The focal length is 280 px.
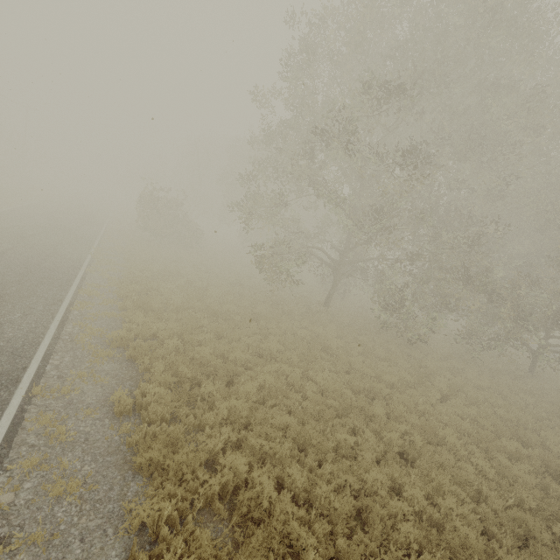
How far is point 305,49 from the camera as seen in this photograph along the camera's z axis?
44.0ft

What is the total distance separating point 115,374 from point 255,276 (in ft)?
55.1

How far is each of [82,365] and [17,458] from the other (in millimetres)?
3127

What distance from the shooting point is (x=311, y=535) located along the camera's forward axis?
17.1 ft

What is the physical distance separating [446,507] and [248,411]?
504 centimetres

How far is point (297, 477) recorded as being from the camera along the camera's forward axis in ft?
20.0

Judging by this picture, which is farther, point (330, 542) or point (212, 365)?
point (212, 365)

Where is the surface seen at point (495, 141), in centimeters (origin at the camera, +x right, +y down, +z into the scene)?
(1078, -693, 1399)

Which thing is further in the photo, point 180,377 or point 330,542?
point 180,377

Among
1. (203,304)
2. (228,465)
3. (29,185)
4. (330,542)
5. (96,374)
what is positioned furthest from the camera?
(29,185)

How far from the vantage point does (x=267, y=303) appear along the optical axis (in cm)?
1797

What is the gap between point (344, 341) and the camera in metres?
14.9

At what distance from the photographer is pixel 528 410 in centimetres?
1232

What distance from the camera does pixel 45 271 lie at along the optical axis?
1323 centimetres

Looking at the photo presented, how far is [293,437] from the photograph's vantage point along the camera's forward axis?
745 centimetres

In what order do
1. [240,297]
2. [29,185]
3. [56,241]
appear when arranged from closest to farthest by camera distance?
1. [240,297]
2. [56,241]
3. [29,185]

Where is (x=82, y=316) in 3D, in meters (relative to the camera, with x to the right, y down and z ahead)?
(-7.50, 1.38, 10.65)

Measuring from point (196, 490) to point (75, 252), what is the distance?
1744 cm

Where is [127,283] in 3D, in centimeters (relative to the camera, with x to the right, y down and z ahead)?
(-771, 15, 1413)

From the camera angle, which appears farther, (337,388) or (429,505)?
(337,388)

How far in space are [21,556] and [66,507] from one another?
72 cm

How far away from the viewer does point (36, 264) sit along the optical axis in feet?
45.0

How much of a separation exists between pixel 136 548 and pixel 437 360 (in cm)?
1661
